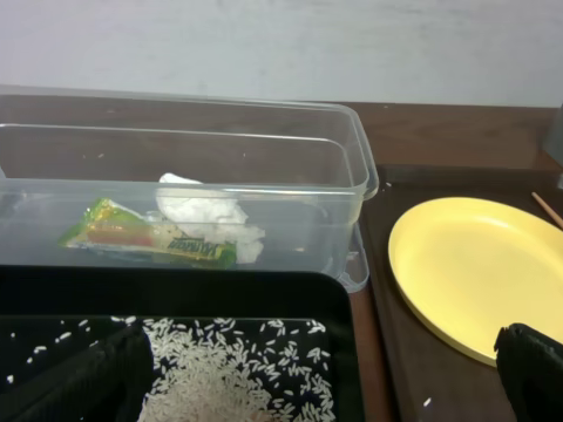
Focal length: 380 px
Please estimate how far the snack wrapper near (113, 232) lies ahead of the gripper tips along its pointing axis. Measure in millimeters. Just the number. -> 147
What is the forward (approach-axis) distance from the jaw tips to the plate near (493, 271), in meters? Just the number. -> 0.203
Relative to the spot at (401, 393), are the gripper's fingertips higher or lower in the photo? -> Higher.
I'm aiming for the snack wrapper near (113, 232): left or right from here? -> left
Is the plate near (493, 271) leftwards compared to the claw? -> No.
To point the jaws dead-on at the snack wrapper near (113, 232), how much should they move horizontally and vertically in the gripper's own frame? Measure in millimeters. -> left: 138 and down: 50
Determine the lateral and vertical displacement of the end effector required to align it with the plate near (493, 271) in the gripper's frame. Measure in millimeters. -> right: 148 and down: 119
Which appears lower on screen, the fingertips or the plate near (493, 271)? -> The fingertips.
